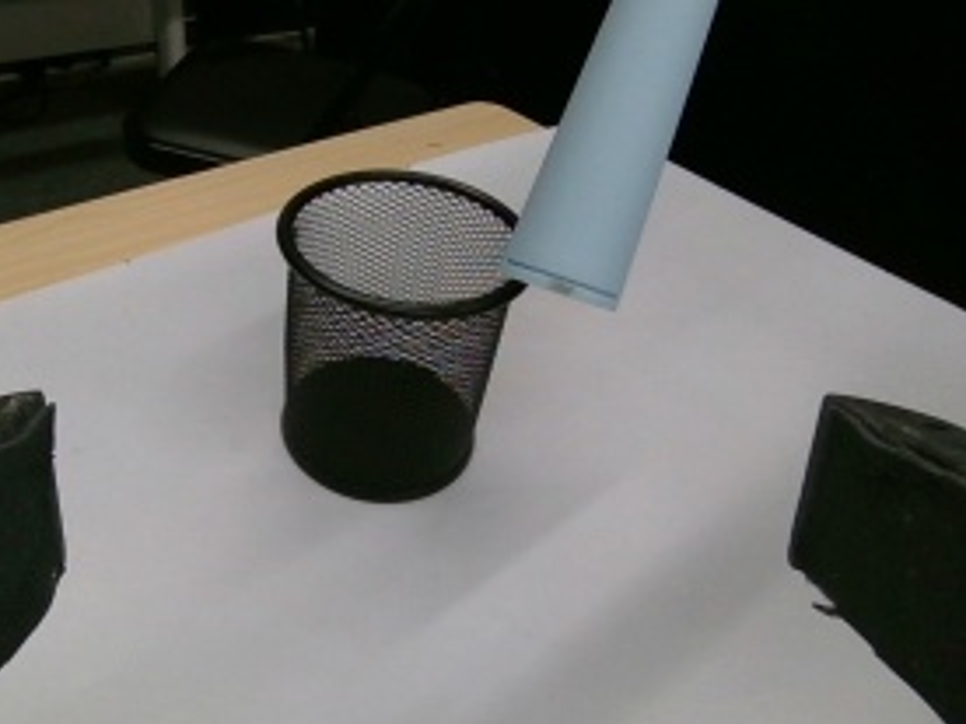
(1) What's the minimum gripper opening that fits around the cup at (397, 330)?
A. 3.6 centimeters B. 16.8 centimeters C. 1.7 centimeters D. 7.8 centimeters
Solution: D. 7.8 centimeters
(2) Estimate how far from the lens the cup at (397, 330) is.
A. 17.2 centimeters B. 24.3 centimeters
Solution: B. 24.3 centimeters
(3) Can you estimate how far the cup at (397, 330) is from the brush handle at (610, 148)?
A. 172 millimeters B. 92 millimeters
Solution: B. 92 millimeters
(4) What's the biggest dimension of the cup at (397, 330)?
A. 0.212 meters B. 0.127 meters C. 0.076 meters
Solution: B. 0.127 meters
